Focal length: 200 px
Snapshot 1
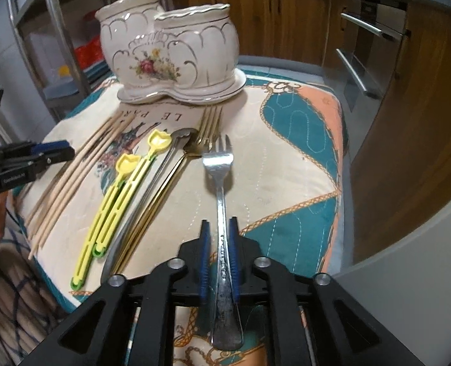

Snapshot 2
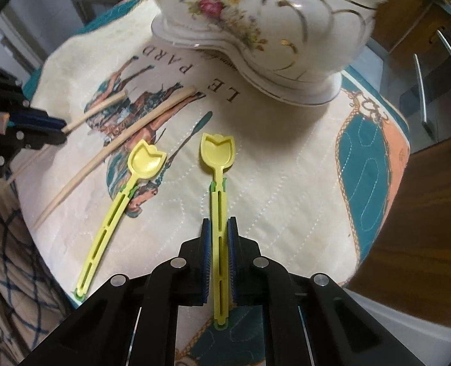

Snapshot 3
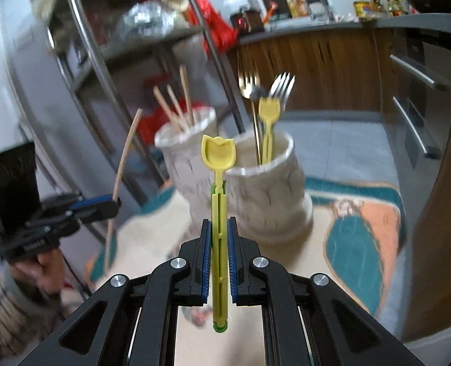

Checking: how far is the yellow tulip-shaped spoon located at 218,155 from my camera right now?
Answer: I'd say 134 mm.
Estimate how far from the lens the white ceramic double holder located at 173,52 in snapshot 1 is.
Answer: Maybe 155 mm.
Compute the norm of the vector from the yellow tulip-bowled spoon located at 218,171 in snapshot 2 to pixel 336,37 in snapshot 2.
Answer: Approximately 110 mm.
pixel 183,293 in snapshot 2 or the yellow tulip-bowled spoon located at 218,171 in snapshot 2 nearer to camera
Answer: That would be pixel 183,293 in snapshot 2.
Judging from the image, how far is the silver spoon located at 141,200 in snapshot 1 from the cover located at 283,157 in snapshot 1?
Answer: I get 127 mm.
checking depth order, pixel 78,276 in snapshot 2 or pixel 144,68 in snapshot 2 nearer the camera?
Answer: I'd say pixel 78,276 in snapshot 2.
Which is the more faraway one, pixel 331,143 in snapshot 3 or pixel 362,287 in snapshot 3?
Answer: Looks like pixel 331,143 in snapshot 3.
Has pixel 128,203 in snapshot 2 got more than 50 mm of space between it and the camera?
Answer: Yes
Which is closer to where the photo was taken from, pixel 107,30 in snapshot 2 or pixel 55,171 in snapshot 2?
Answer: Pixel 55,171 in snapshot 2 is closer.
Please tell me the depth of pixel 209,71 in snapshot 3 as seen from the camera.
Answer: 1258 mm.
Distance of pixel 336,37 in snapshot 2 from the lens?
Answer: Looks like 66 mm.
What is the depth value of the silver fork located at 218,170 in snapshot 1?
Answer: The depth is 156 mm.
